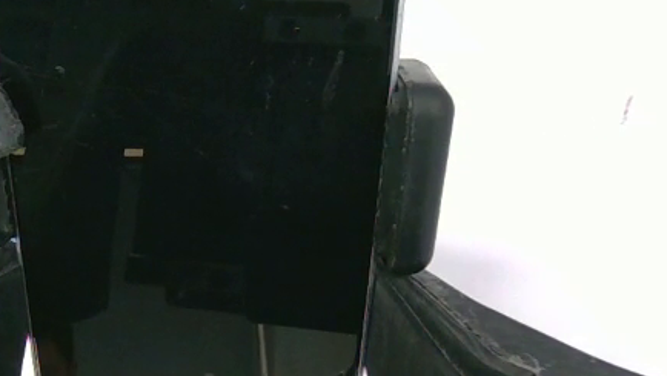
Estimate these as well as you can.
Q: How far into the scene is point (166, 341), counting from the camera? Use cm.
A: Around 12.9 cm.
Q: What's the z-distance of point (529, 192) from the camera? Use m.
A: It's 0.348 m away.
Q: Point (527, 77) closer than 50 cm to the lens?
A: yes
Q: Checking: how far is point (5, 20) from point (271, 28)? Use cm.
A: They're about 4.5 cm apart.
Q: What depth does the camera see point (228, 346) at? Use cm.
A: Roughly 13.1 cm from the viewpoint.
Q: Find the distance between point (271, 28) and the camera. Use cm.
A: It's roughly 11.0 cm from the lens.
